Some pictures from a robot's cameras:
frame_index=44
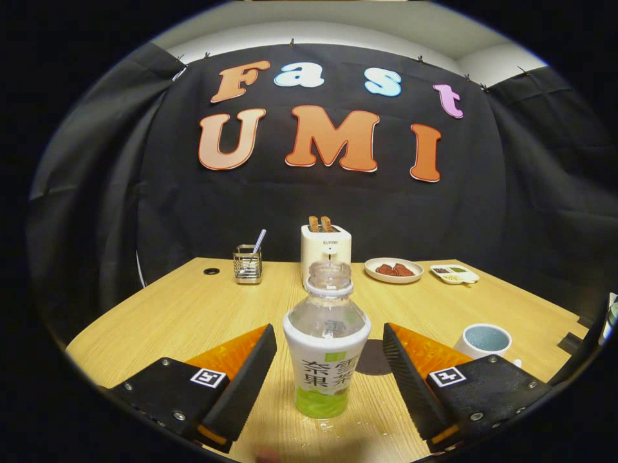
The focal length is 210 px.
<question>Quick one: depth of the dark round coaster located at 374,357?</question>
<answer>245 millimetres, roughly.</answer>
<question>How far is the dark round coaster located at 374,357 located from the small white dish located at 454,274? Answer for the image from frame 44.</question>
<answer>Straight line: 446 millimetres.</answer>
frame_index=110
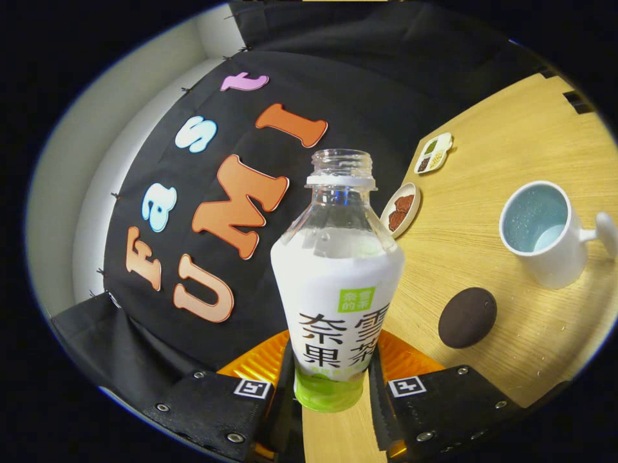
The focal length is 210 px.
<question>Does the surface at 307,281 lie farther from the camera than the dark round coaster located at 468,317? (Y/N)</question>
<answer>N</answer>
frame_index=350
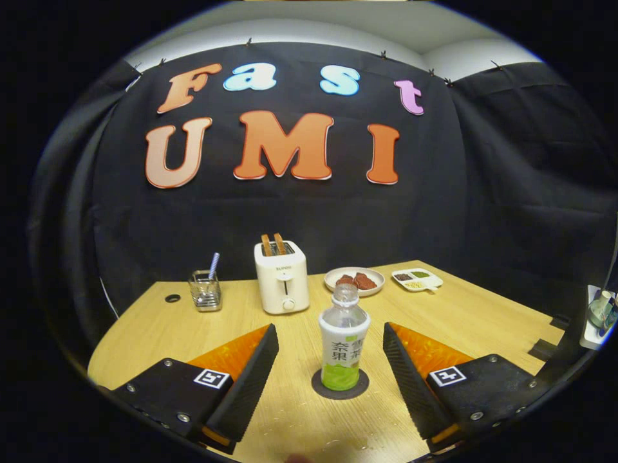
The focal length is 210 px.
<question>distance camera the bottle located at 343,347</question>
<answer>Approximately 177 millimetres.</answer>
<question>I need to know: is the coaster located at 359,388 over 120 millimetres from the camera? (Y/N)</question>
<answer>Y</answer>
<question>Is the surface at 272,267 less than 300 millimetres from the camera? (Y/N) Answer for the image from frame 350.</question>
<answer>N</answer>
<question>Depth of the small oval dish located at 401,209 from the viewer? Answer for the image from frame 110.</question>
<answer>Looks like 550 millimetres.</answer>
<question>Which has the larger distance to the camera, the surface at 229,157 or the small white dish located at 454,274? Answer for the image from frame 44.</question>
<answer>The surface at 229,157 sits farther back.</answer>
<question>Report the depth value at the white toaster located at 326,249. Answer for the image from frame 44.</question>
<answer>Roughly 458 millimetres from the viewpoint.</answer>
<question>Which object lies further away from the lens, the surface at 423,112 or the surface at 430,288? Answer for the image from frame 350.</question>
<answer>the surface at 423,112</answer>
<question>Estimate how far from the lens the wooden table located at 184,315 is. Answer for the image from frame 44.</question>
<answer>Maybe 336 millimetres.</answer>
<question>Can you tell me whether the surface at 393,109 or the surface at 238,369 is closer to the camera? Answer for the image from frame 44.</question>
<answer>The surface at 238,369 is in front.</answer>
